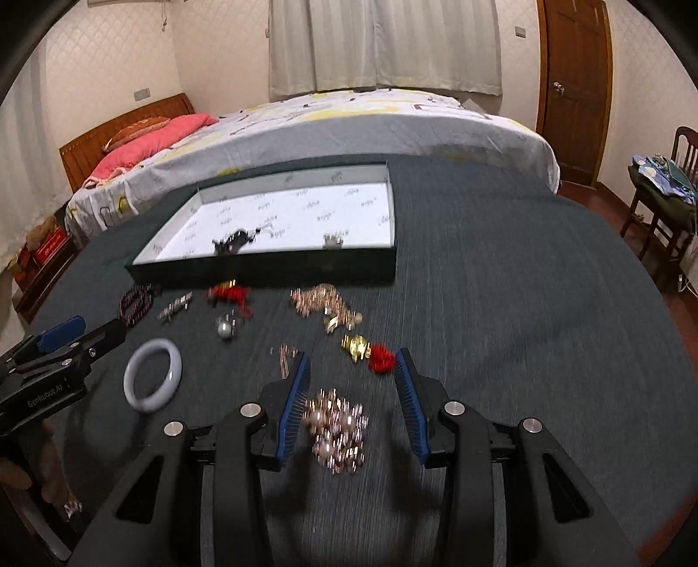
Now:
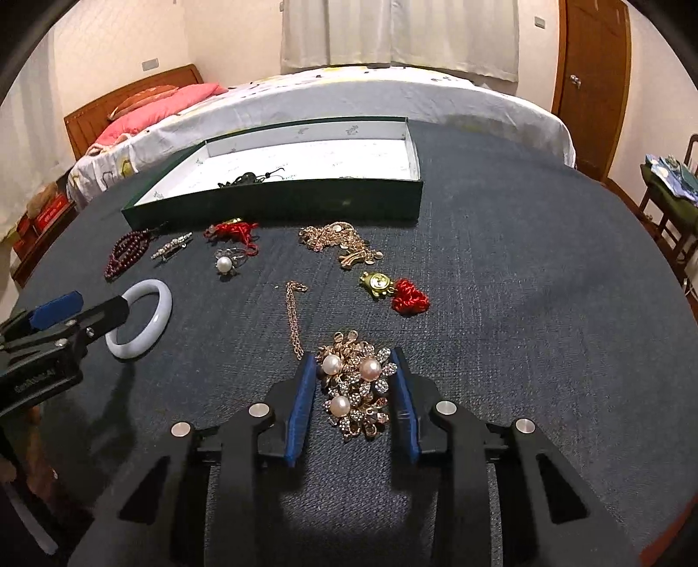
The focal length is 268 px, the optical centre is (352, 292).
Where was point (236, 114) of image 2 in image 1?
[227, 154]
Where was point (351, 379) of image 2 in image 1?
[333, 429]
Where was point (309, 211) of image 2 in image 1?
[297, 274]
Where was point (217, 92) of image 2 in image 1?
[208, 122]
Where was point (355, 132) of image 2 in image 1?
[339, 178]
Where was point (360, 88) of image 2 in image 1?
[346, 123]
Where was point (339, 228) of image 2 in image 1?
[324, 291]
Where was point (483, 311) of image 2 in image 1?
[450, 367]
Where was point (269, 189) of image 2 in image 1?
[259, 257]
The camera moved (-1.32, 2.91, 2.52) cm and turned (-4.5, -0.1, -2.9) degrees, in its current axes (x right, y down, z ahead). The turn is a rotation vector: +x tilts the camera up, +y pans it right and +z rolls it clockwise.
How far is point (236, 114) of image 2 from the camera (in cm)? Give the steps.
In image 1: (227, 154)
Lens distortion: too large to triangulate
Estimated depth: about 53.6 cm
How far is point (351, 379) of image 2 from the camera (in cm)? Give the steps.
In image 1: (333, 429)
Lens distortion: too large to triangulate
Estimated depth: about 11.6 cm
